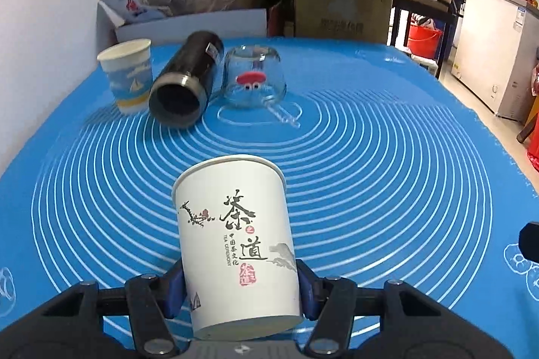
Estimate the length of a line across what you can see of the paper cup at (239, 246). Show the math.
Physical span ≈ 5.1 cm
Opposite edges: (181, 256), (291, 239)
Span in the image = √((291 - 181)² + (256 - 239)²) = 111 px
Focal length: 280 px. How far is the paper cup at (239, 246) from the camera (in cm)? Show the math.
Depth = focal length × physical span / span in the image = 280 × 5.1 / 111 = 12.9 cm
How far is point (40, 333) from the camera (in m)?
0.053
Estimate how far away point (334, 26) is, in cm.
58.0
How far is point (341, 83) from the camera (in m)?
0.375
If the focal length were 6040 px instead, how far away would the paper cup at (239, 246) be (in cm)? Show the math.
Depth = focal length × physical span / span in the image = 6040 × 5.1 / 111 = 277.5 cm
